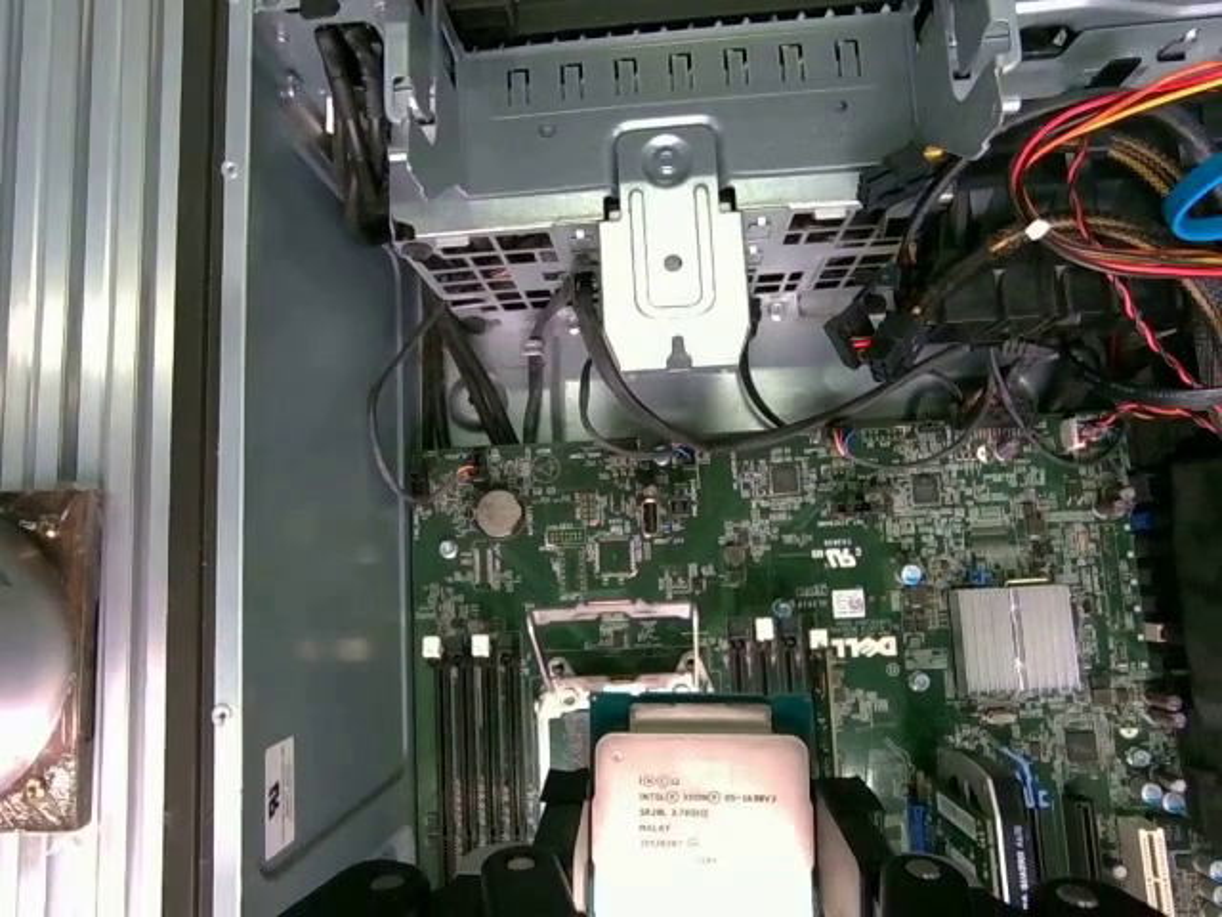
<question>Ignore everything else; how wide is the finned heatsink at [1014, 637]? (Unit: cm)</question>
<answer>4.8 cm.</answer>
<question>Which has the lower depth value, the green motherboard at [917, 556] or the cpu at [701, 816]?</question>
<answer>The cpu.</answer>
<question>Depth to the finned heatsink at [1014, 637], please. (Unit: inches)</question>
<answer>11.8 in.</answer>
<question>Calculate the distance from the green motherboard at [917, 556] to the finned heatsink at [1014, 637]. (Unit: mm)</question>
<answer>48 mm.</answer>
